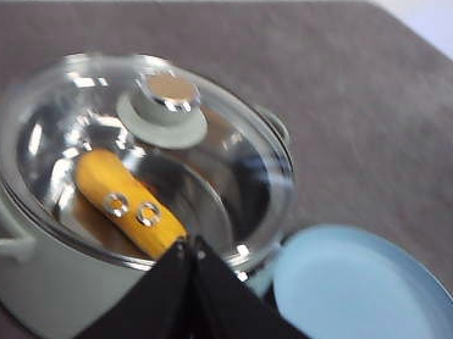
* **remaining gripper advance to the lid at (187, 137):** 26.4 centimetres
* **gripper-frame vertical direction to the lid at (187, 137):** down
